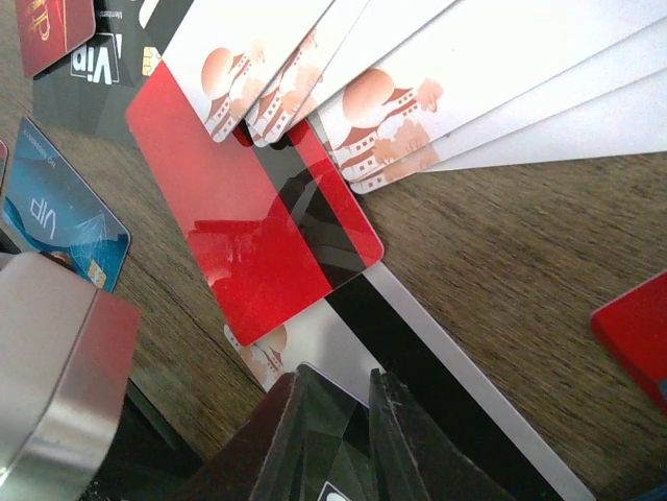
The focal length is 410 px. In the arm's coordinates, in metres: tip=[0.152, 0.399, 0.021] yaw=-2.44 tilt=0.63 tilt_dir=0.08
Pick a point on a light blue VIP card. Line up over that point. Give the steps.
Light blue VIP card: at (57, 219)
Where the gripper would land: (353, 386)
Error right in the image ≈ -0.137 m
Error up in the image ≈ 0.040 m
Image right, in the arm's axes = (cos(yaw), sin(yaw)) = (cos(-2.44), sin(-2.44)) = (-0.764, -0.645)
Image up, in the arm's axes = (-sin(yaw), cos(yaw)) = (0.645, -0.764)
Move = error right × image right + error up × image up = -0.137 × (-0.764, -0.645) + 0.040 × (0.645, -0.764) = (0.130, 0.058) m
New position = tip + move = (0.152, 0.399) + (0.130, 0.058) = (0.282, 0.457) m
Length of the move = √(0.130² + 0.058²) = 0.142 m
Lined up to begin with (within 0.02 m)? 0.142 ≥ 0.02, so no
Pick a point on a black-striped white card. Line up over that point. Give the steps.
Black-striped white card: at (448, 377)
Where the gripper would land: (353, 386)
Error right in the image ≈ 0.023 m
Error up in the image ≈ 0.008 m
Image right, in the arm's axes = (cos(yaw), sin(yaw)) = (cos(-2.44), sin(-2.44)) = (-0.764, -0.645)
Image up, in the arm's axes = (-sin(yaw), cos(yaw)) = (0.645, -0.764)
Move = error right × image right + error up × image up = 0.023 × (-0.764, -0.645) + 0.008 × (0.645, -0.764) = (-0.012, -0.021) m
New position = tip + move = (0.152, 0.399) + (-0.012, -0.021) = (0.140, 0.378) m
Length of the move = √((-0.012)² + (-0.021)²) = 0.024 m
Lined up to begin with (within 0.02 m)? 0.024 ≥ 0.02, so no
